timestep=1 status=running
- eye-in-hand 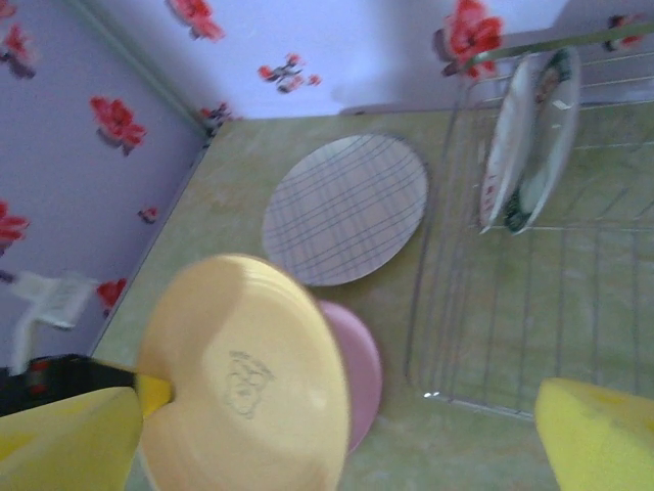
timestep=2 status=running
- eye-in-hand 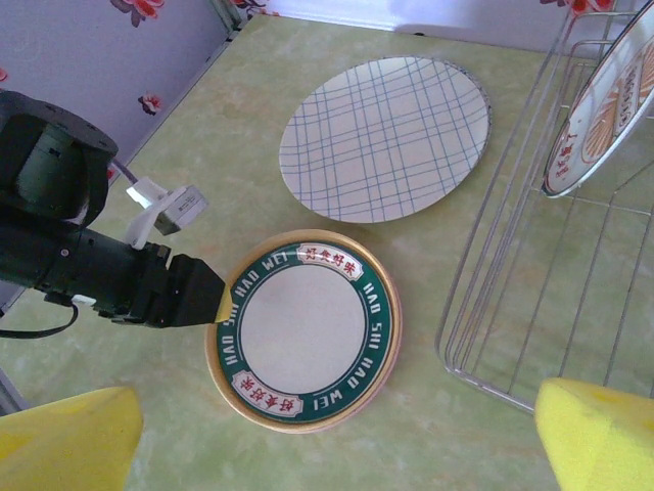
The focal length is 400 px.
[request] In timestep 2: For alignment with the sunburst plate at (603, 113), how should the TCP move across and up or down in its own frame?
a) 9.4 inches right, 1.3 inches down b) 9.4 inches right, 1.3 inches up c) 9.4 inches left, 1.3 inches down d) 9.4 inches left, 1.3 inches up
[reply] b) 9.4 inches right, 1.3 inches up
